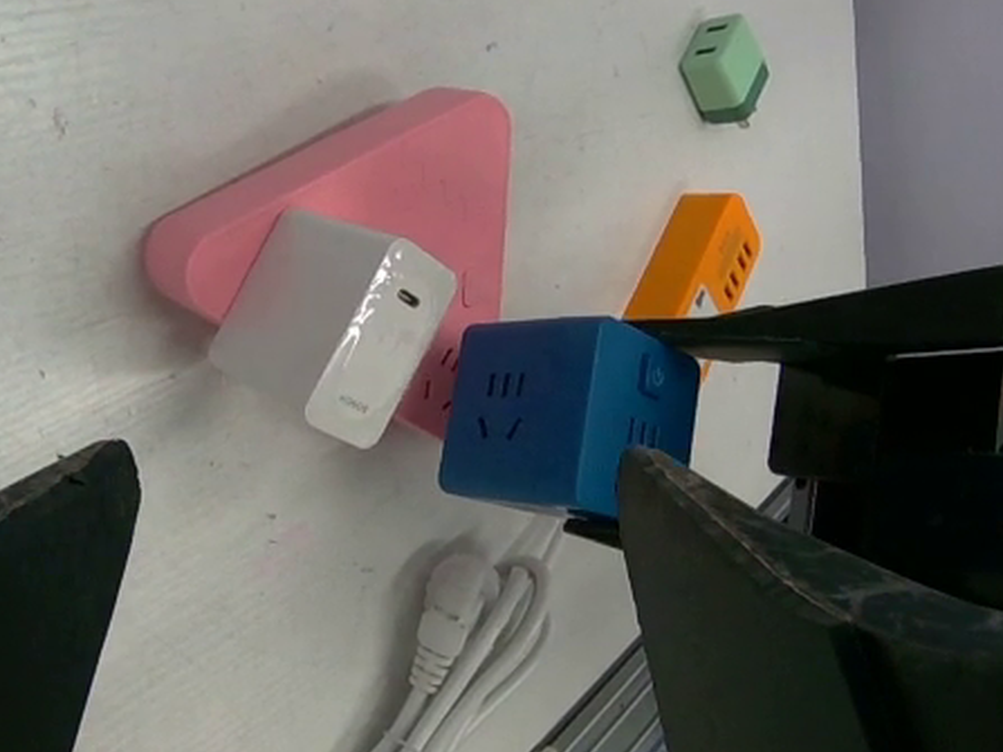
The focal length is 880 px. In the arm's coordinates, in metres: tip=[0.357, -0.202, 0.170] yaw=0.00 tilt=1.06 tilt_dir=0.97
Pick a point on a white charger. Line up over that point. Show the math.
White charger: at (335, 315)
Where the gripper would land: (23, 396)
Error right in the picture ≈ 0.051 m
Error up in the picture ≈ 0.024 m
Picture right, in the arm's axes = (cos(yaw), sin(yaw)) = (cos(0.00), sin(0.00)) = (1.000, 0.000)
Picture up, in the arm's axes = (-sin(yaw), cos(yaw)) = (0.000, 1.000)
Move = error right · picture right + error up · picture up = 0.051 · (1.000, 0.000) + 0.024 · (0.000, 1.000) = (0.051, 0.024) m
New position = tip + move = (0.357, -0.202) + (0.051, 0.024) = (0.408, -0.178) m
Length of the move = √(0.051² + 0.024²) = 0.056 m
Lined up already (within 0.02 m)? 0.056 ≥ 0.02, so no
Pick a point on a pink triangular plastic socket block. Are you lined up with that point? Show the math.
Pink triangular plastic socket block: at (418, 169)
Where the gripper would land: (23, 396)
Error right in the picture ≈ 0.116 m
Error up in the picture ≈ 0.072 m
Picture right, in the arm's axes = (cos(yaw), sin(yaw)) = (cos(0.00), sin(0.00)) = (1.000, 0.000)
Picture up, in the arm's axes = (-sin(yaw), cos(yaw)) = (0.000, 1.000)
Move = error right · picture right + error up · picture up = 0.116 · (1.000, 0.000) + 0.072 · (0.000, 1.000) = (0.116, 0.072) m
New position = tip + move = (0.357, -0.202) + (0.116, 0.072) = (0.473, -0.130) m
Length of the move = √(0.116² + 0.072²) = 0.137 m
Lined up (within 0.02 m)? 0.137 ≥ 0.02, so no
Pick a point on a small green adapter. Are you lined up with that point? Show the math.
Small green adapter: at (723, 66)
Where the gripper would land: (23, 396)
Error right in the picture ≈ 0.360 m
Error up in the picture ≈ 0.152 m
Picture right, in the arm's axes = (cos(yaw), sin(yaw)) = (cos(0.00), sin(0.00)) = (1.000, 0.000)
Picture up, in the arm's axes = (-sin(yaw), cos(yaw)) = (0.000, 1.000)
Move = error right · picture right + error up · picture up = 0.360 · (1.000, 0.000) + 0.152 · (0.000, 1.000) = (0.360, 0.152) m
New position = tip + move = (0.357, -0.202) + (0.360, 0.152) = (0.717, -0.050) m
Length of the move = √(0.360² + 0.152²) = 0.391 m
Lined up (within 0.02 m)? 0.391 ≥ 0.02, so no
